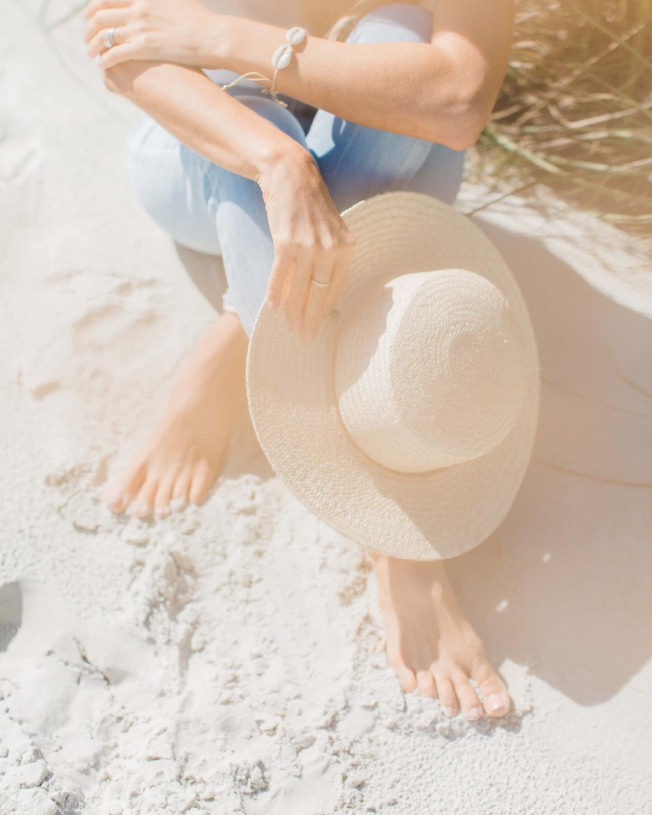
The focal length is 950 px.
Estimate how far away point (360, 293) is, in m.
0.936
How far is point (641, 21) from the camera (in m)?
1.306
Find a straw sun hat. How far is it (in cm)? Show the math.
Pixel: (403, 387)
Opposite edges: (386, 553), (425, 195)
Span in the image = √((425 − 386)² + (553 − 195)²) = 360 px
Actual span ≈ 34.7 cm
Distance = focal length × actual span ÷ span in the image = 950 × 34.7 ÷ 360 = 91.6 cm
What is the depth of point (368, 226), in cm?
91.2
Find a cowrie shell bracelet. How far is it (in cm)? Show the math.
Pixel: (276, 62)
Opposite edges: (225, 89), (305, 28)
Span in the image = √((305 − 225)² + (89 − 28)²) = 101 px
Actual span ≈ 9.7 cm
Distance = focal length × actual span ÷ span in the image = 950 × 9.7 ÷ 101 = 91.2 cm
